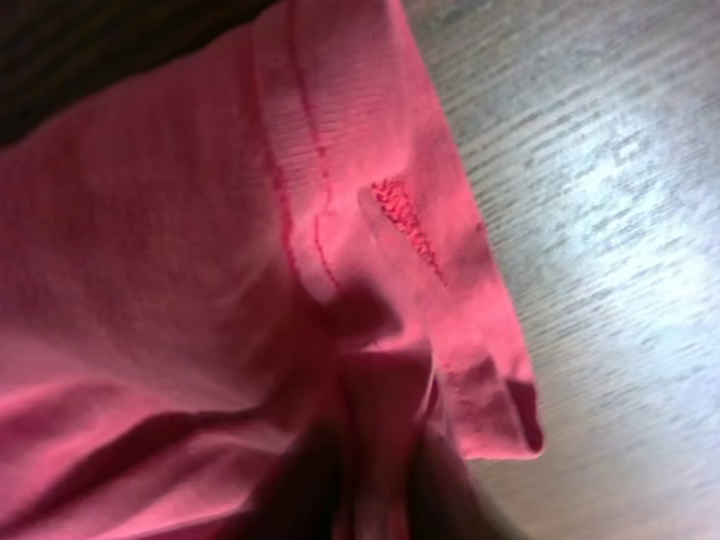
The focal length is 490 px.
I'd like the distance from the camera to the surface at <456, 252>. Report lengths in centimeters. The surface at <456, 252> appears at a camera distance of 10.2 cm.
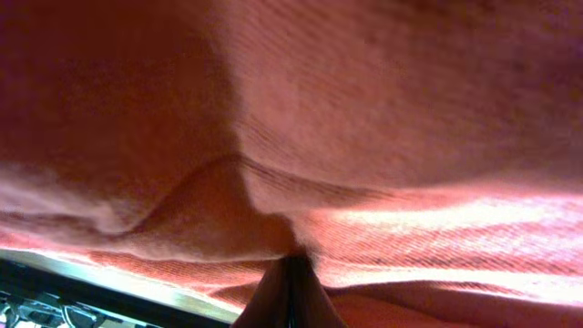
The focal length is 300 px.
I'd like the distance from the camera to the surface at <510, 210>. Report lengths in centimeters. The surface at <510, 210> appears at a camera distance of 7.0 cm.
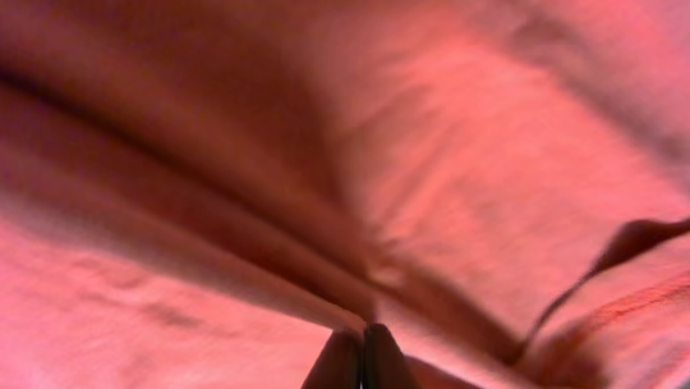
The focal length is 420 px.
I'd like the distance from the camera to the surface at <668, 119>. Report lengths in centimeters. The surface at <668, 119> appears at a camera distance of 10.1 cm.
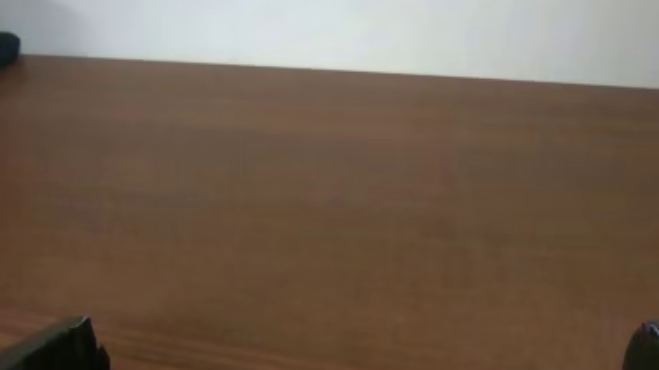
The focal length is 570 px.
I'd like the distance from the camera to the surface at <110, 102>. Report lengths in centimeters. The surface at <110, 102> appears at a camera distance of 57.7 cm.
